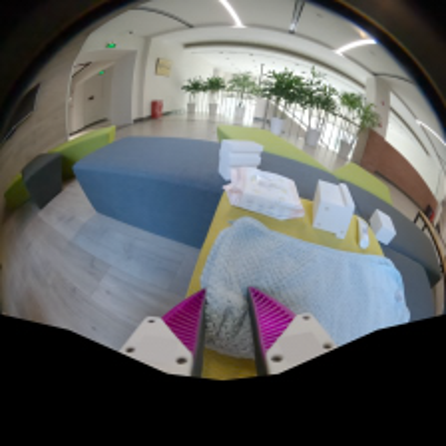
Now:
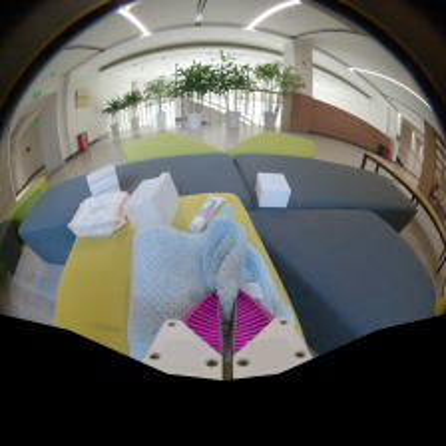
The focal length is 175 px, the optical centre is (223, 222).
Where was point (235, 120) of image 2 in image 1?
[315, 139]
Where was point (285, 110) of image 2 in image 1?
[360, 144]
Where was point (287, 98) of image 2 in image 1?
[364, 133]
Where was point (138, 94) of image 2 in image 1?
[222, 82]
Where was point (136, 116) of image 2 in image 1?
[215, 102]
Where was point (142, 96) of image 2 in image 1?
[225, 85]
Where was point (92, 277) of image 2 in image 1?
hidden
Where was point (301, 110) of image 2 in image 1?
[373, 149]
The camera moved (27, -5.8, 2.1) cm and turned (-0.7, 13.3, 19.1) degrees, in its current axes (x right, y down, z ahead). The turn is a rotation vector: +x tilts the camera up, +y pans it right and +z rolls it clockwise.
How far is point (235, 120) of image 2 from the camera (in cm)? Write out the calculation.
In image 1: (315, 139)
Lens distortion: too large to triangulate
Estimated depth ≈ 351.6 cm
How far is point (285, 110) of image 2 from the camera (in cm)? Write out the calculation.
In image 1: (360, 144)
Lens distortion: too large to triangulate
Estimated depth ≈ 361.0 cm
